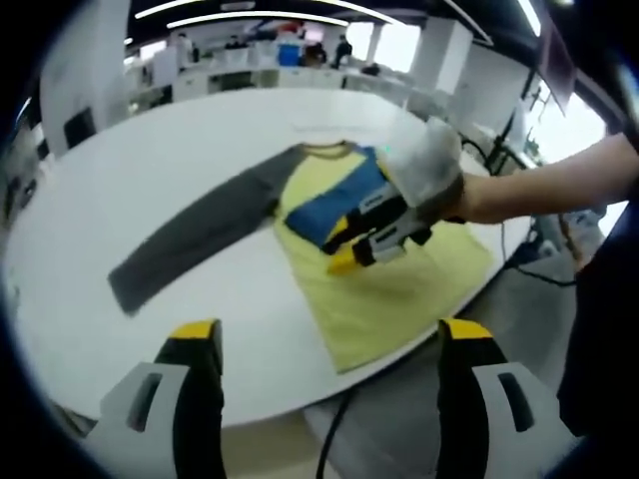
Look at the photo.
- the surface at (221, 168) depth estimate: 375 mm
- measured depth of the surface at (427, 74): 3115 mm
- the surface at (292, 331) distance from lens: 212 mm
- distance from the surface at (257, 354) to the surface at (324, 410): 94 mm
